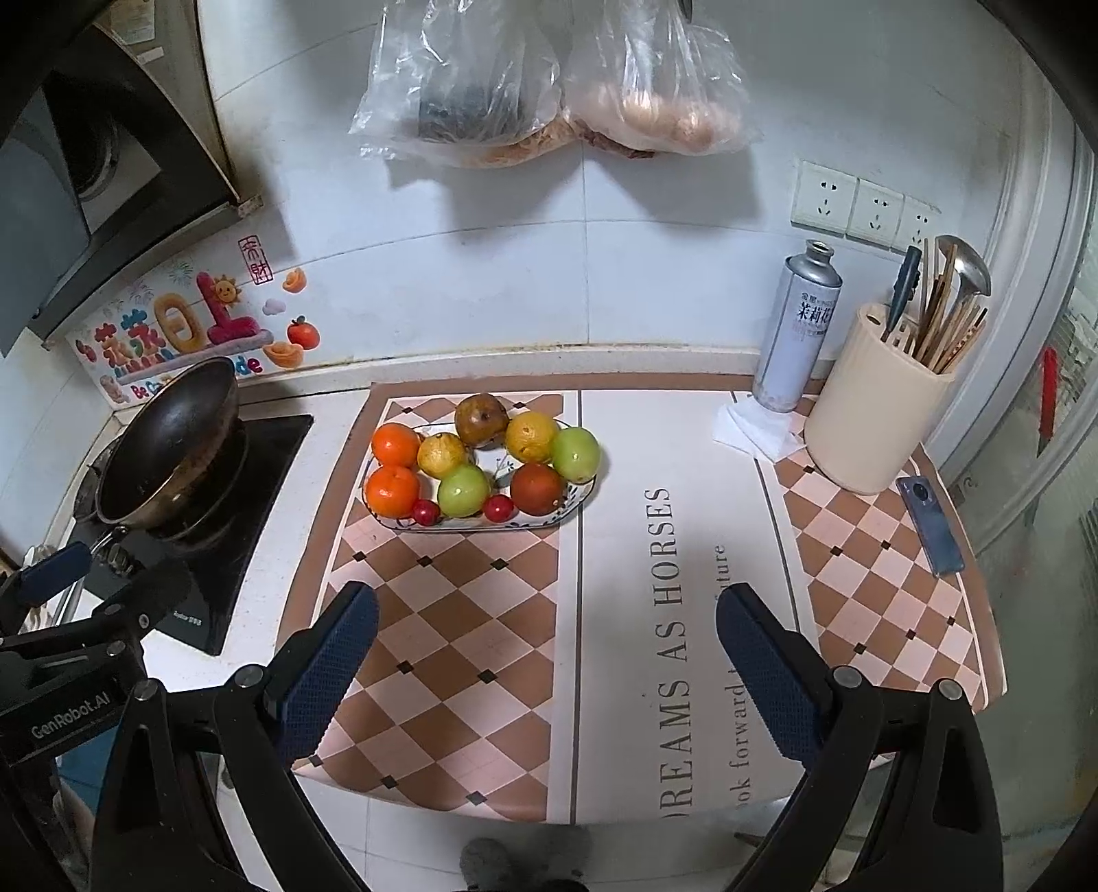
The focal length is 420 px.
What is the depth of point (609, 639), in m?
0.367
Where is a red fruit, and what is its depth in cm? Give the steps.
Location: (539, 488)
Edges: (512, 477), (561, 502)
Size in the image = sqrt((561 - 512)^2 + (502 - 477)^2) = 55 px
True size ≈ 5.5 cm
Distance from the camera = focal length * true size / size in the image = 420 * 5.5 / 55 = 42.0 cm
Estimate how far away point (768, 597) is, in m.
0.372
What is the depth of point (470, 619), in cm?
38.8
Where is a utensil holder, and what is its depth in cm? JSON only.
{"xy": [875, 403], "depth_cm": 35.3}
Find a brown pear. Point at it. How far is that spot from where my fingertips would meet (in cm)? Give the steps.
Where the fingertips would meet: pixel (550, 582), depth ≈ 12.9 cm
Brown pear: pixel (484, 420), depth ≈ 45.8 cm
Forward = object depth - fingertip depth = 45.8 - 12.9 = 32.9 cm
Right of the fingertips ≈ -6.9 cm
Down from the fingertips ≈ -8.5 cm
Straight-line distance = sqrt(forward^2 + right^2 + down^2) = sqrt(32.9^2 + (-6.9)^2 + (-8.5)^2) = 34.7 cm
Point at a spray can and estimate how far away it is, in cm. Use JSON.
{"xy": [800, 329], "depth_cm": 42.9}
